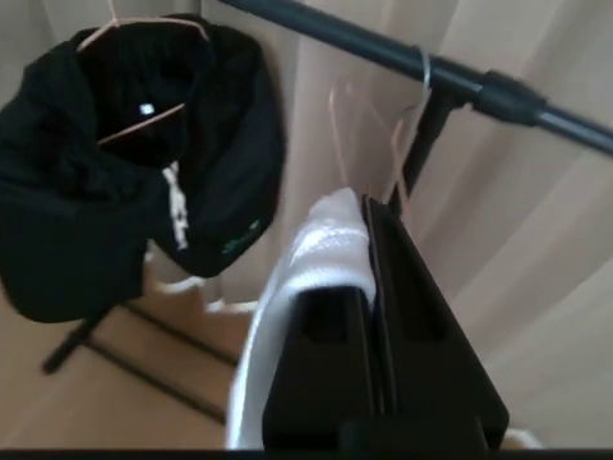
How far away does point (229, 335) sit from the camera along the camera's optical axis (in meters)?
1.433

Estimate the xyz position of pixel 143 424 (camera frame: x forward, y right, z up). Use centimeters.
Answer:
(122.9, -47.6, -57.1)

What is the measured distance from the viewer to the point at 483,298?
89.5 cm

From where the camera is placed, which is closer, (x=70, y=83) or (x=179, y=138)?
(x=70, y=83)

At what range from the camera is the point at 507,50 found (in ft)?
1.749

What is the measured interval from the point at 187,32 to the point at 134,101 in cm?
11.5

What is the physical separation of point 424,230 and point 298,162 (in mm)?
292

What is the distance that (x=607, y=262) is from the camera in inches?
26.74

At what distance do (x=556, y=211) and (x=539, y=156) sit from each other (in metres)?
0.112

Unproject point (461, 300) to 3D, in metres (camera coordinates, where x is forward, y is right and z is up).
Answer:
(0.934, 0.358, -0.162)

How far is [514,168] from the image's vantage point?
0.639 metres

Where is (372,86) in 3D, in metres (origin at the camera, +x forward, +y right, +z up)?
(0.650, 0.105, 0.228)

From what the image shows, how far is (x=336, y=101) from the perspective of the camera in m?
0.705

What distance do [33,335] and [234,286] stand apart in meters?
0.652

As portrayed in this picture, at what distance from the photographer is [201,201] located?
671 mm

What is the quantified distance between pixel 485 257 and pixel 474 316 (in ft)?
0.710

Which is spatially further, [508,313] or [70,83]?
[508,313]

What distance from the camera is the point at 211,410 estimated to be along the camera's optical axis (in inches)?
50.06

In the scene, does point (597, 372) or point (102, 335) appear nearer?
point (597, 372)

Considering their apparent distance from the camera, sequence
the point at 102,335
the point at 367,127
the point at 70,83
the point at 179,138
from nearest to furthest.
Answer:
the point at 70,83 < the point at 179,138 < the point at 367,127 < the point at 102,335

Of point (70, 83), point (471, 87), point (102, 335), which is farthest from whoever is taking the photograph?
point (102, 335)

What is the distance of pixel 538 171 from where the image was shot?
0.625 metres

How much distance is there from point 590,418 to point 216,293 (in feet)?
3.810
